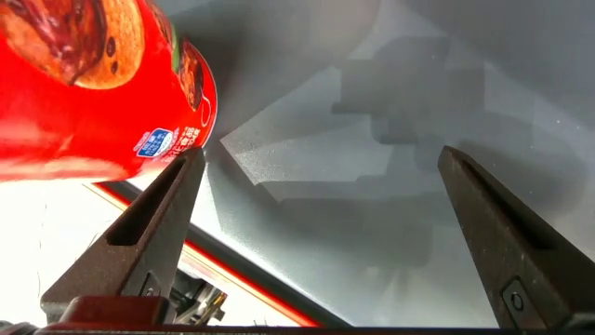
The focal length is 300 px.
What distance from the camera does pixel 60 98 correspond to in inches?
2.41

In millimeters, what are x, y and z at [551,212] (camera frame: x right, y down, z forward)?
(119, 20, 138)

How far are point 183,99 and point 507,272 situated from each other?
113 millimetres

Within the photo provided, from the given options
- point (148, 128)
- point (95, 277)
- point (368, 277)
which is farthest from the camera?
point (368, 277)

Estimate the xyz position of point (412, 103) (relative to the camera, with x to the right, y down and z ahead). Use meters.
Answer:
(0.054, -0.030, 0.138)

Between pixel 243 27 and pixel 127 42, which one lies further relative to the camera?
pixel 243 27

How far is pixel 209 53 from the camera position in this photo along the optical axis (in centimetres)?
14.5

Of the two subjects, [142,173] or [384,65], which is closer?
[142,173]

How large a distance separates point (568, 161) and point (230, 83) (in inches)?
6.35

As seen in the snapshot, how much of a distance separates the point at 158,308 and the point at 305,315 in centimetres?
9.6

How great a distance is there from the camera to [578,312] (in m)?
0.06

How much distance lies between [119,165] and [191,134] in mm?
35

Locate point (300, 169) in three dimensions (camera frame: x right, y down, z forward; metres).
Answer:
(0.003, 0.001, 0.138)

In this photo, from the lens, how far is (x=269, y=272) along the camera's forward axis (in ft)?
0.47

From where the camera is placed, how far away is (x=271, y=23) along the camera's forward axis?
14.2 cm

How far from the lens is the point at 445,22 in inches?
5.43

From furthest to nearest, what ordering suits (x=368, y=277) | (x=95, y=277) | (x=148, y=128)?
1. (x=368, y=277)
2. (x=148, y=128)
3. (x=95, y=277)

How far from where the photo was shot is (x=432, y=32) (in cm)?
13.8

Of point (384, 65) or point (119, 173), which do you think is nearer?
point (119, 173)

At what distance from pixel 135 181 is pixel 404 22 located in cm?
14.5

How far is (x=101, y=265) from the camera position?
70mm

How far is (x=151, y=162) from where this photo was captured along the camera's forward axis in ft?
0.35
